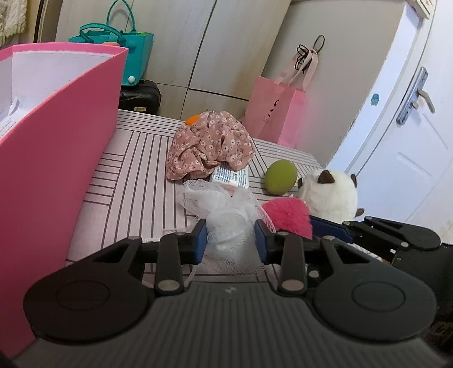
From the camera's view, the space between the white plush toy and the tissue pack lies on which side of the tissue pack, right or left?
right

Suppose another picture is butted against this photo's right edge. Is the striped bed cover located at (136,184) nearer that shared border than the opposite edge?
no

